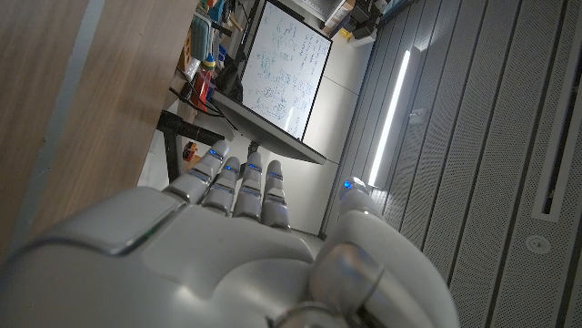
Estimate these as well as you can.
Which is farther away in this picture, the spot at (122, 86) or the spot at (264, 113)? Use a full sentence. Between the spot at (122, 86) and the spot at (264, 113), the one lying at greater depth is the spot at (264, 113).
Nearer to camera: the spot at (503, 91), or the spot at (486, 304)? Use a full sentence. In this photo, of the spot at (503, 91) and the spot at (486, 304), the one closer to the camera is the spot at (486, 304).
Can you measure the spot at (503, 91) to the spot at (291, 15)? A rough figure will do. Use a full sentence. The spot at (503, 91) and the spot at (291, 15) are 6 ft apart.
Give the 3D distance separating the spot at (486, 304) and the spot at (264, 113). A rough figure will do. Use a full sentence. From the spot at (486, 304) to the spot at (264, 113) it is 6 ft.
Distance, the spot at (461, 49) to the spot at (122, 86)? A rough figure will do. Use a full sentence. The 3D distance between the spot at (461, 49) and the spot at (122, 86) comes to 7 ft.
